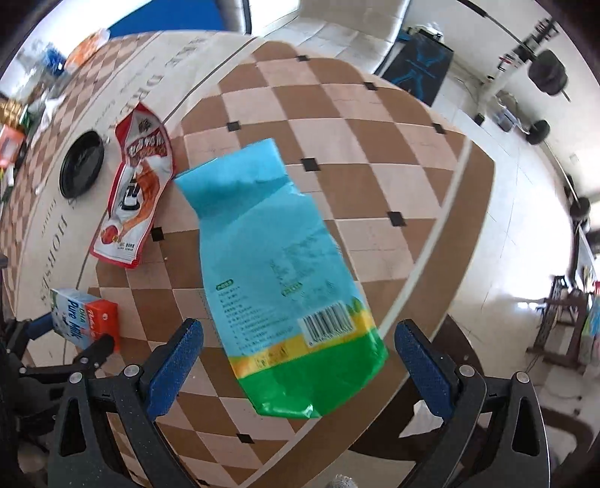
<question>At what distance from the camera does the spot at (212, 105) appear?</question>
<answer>8.0 inches</answer>
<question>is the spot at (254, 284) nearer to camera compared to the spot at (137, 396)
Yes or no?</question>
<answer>no</answer>
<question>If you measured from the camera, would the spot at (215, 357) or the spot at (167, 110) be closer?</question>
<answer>the spot at (215, 357)</answer>
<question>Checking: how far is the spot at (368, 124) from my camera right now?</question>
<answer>7.8 inches</answer>
